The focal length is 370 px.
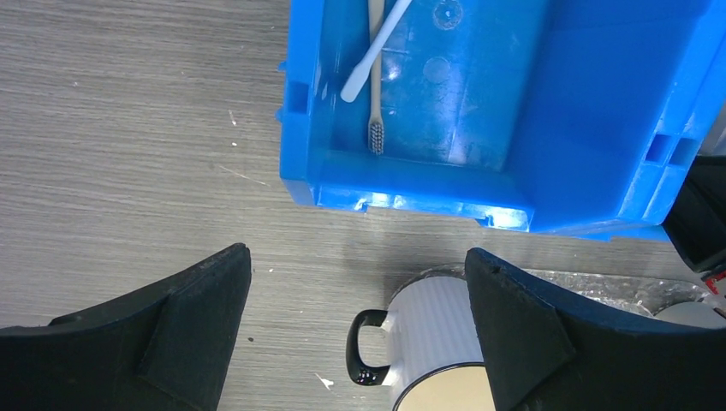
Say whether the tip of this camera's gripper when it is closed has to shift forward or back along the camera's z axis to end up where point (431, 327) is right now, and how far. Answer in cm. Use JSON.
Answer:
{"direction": "forward", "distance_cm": 8.4}

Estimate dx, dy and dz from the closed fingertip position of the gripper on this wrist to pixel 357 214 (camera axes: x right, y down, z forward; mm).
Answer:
(-2, -13, 126)

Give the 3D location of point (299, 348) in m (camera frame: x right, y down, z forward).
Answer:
(-0.056, 0.124, 0.324)

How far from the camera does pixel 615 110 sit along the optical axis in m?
0.160

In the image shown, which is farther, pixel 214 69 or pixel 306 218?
pixel 306 218

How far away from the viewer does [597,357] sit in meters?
0.065

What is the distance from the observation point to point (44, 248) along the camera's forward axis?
0.931 feet

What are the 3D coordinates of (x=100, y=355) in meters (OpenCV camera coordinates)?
(-0.046, 0.026, 0.064)

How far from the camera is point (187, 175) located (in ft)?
0.862

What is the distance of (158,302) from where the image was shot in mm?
85

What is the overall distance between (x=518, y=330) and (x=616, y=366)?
3.8cm

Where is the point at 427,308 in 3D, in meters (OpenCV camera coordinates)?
(0.044, 0.069, 0.252)

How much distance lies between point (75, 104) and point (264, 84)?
12.7cm

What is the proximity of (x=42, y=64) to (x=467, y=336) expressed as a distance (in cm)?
31.5

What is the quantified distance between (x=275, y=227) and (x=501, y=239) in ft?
0.568

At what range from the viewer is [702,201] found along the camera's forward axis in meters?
0.193

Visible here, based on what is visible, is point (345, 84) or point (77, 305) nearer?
point (345, 84)

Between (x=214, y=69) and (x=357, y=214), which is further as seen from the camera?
(x=357, y=214)

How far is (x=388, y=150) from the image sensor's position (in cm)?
25.3

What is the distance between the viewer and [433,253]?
0.948ft

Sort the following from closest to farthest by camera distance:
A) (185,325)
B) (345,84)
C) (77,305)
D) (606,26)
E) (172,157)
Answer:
1. (185,325)
2. (606,26)
3. (345,84)
4. (172,157)
5. (77,305)

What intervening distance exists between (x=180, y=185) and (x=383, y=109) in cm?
15.5

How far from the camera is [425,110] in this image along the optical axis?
0.244 m

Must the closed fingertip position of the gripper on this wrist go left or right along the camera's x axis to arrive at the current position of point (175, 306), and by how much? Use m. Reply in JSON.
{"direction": "left", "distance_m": 0.043}

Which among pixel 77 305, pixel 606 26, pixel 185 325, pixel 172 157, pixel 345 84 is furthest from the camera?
pixel 77 305

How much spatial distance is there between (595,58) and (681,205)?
0.097m

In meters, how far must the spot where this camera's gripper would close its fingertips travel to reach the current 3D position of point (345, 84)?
0.117
